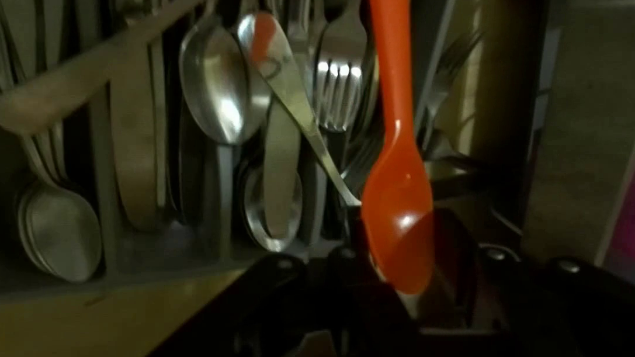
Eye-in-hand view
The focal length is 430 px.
Question: how about the point at x=146, y=245, is it farther than 140 millimeters from the camera
A) No
B) Yes
Answer: B) Yes

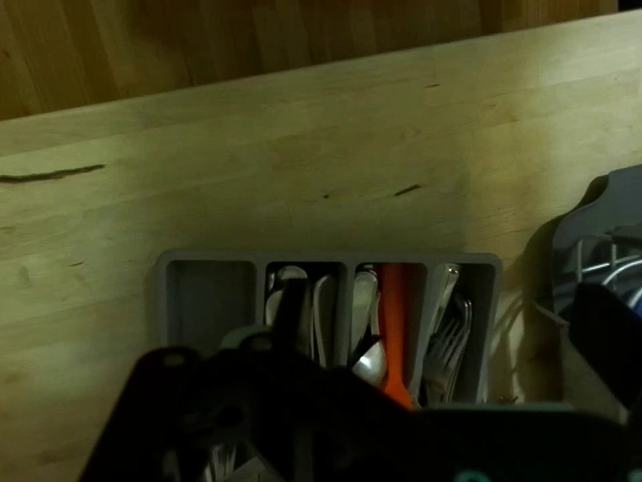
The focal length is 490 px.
Question: how about the silver spoon at pixel x=372, y=363, is it farther than 980 millimeters from the camera
A) No
B) Yes
Answer: A) No

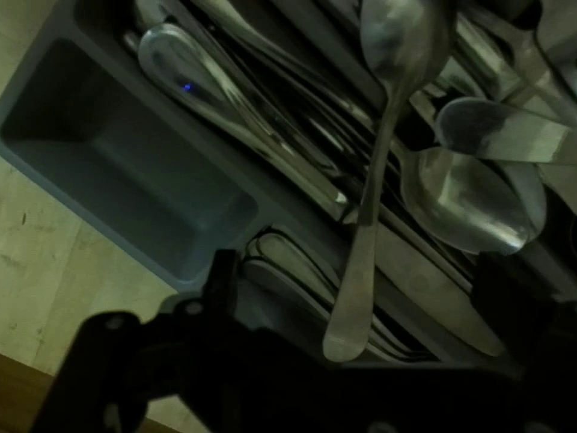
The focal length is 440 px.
Question: how about the point at x=442, y=168, is it farther than 90 millimeters from the camera
A) No
B) Yes
Answer: B) Yes

